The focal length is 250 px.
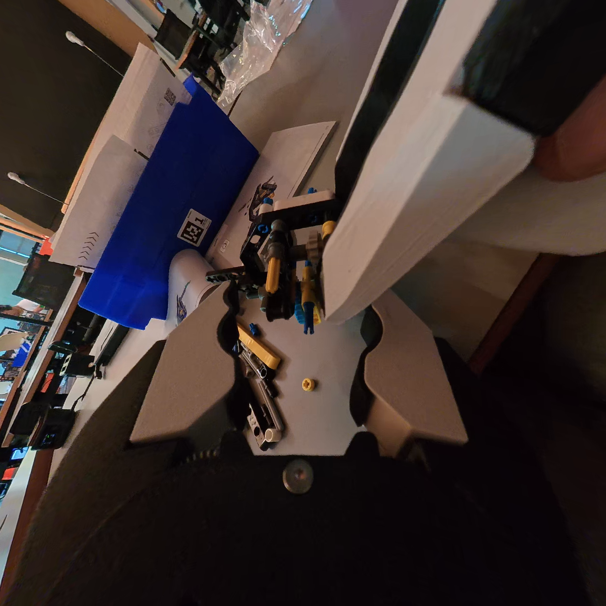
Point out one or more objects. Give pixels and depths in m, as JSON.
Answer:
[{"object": "yellow beam", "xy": [259, 347], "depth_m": 0.196}, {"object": "plastic bag", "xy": [262, 39], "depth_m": 0.444}, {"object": "yellow bush", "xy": [308, 384], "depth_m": 0.162}]

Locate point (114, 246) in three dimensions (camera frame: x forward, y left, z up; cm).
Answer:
(28.3, 21.0, 6.3)

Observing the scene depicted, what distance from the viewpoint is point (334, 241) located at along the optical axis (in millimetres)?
66

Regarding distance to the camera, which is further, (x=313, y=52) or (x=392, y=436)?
(x=313, y=52)

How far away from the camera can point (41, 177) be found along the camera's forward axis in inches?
15.07

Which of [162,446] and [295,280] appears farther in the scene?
[295,280]

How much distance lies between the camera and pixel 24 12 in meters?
0.33

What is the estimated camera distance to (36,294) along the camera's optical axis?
221.0cm

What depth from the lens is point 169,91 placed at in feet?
0.86

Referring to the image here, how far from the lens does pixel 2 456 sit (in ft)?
5.50

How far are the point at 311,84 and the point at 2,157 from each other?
45.4cm

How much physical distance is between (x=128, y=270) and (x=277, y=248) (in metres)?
0.28

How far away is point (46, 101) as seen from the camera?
1.181 feet

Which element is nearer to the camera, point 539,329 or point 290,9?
point 539,329

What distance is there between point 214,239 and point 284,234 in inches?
9.98

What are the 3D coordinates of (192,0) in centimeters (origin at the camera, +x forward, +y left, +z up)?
(429.6, 186.4, 511.7)

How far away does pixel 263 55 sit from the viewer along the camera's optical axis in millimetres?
456

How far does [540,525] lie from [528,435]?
0.13 meters
